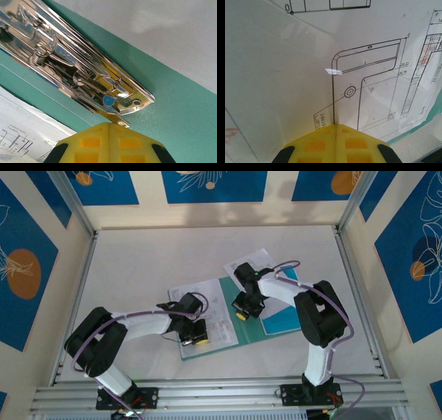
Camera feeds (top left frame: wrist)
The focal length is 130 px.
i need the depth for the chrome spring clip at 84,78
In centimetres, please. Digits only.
8.1

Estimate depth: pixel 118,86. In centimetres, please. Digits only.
8.0

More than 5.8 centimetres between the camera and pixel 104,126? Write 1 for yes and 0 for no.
1

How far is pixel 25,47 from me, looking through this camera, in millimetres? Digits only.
77

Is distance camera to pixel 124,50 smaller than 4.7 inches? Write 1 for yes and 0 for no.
1

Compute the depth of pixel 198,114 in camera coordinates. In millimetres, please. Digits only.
82

